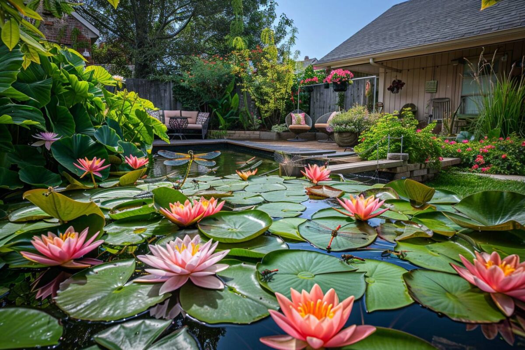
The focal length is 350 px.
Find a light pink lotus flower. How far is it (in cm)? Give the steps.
Pixel: (184, 264)
Opposite edges: (134, 281), (226, 264)
Span in the image = √((226 - 134)² + (281 - 264)²) = 94 px
Physical span ≈ 14.7 cm
Depth = focal length · physical span / span in the image = 350 · 14.7 / 94 = 54.7 cm
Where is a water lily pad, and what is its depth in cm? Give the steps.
Pixel: (107, 292)
Opposite edges: (54, 299), (169, 294)
Span in the image = √((169 - 54)² + (299 - 294)²) = 115 px
Physical span ≈ 17.7 cm
Depth = focal length · physical span / span in the image = 350 · 17.7 / 115 = 53.9 cm
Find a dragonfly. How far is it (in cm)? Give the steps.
Pixel: (336, 233)
Opposite edges: (305, 226), (367, 239)
Span in the image = √((367 - 305)² + (239 - 226)²) = 63 px
Physical span ≈ 12.9 cm
Depth = focal length · physical span / span in the image = 350 · 12.9 / 63 = 71.7 cm
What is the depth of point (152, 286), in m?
0.560
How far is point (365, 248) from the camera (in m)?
0.677
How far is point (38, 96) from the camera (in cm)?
104.6
